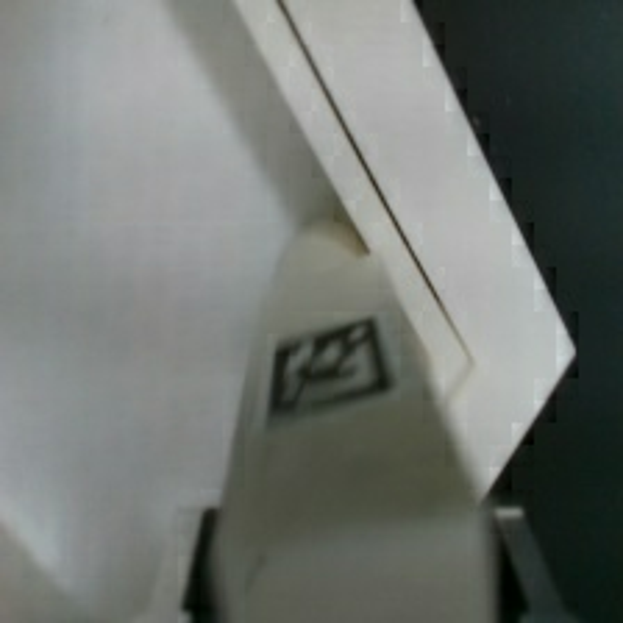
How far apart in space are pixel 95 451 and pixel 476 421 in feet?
0.391

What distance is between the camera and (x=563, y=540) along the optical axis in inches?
6.53

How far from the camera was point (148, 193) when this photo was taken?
5.09 inches

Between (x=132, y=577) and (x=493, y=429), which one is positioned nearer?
(x=493, y=429)

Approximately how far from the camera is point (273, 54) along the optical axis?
99mm

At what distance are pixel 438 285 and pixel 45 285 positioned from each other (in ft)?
0.375

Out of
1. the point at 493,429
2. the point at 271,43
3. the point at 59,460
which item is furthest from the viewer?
the point at 59,460

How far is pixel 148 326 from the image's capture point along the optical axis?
137 millimetres

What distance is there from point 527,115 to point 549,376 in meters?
0.045

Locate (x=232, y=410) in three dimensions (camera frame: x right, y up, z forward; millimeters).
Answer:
(-28, -19, 145)

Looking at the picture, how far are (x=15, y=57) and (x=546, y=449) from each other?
0.181 m

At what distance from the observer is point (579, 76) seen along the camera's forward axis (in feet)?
0.432

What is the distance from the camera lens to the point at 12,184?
126 millimetres

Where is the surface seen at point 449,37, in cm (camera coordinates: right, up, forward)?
(3.8, 4.4, 12.7)

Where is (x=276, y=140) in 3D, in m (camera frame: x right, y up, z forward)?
(-0.012, 0.027, 0.129)

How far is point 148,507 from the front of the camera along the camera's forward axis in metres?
0.150

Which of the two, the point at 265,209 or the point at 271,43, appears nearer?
the point at 271,43

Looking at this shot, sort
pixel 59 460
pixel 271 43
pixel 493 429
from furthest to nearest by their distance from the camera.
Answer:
1. pixel 59 460
2. pixel 493 429
3. pixel 271 43

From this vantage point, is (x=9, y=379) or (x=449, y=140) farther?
(x=9, y=379)

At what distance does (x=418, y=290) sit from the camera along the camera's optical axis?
0.113 metres

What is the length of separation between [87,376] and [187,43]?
6.7cm

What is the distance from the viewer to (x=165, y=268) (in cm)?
13.4

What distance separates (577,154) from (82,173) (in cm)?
14.8
